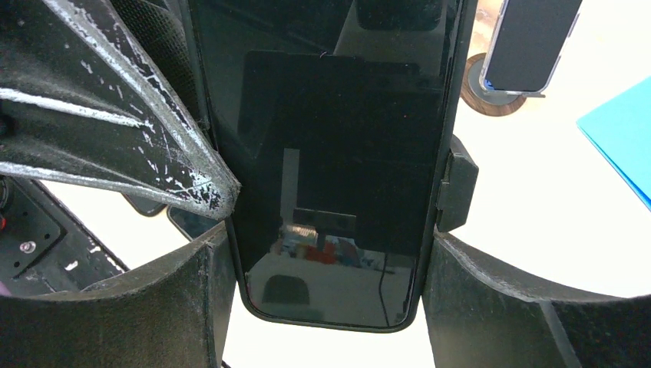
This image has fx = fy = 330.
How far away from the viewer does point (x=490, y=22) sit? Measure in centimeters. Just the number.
46.7
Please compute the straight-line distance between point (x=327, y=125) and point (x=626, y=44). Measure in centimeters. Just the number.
57.9
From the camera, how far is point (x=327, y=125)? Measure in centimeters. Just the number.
9.7
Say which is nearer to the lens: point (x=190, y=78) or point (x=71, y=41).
point (x=71, y=41)
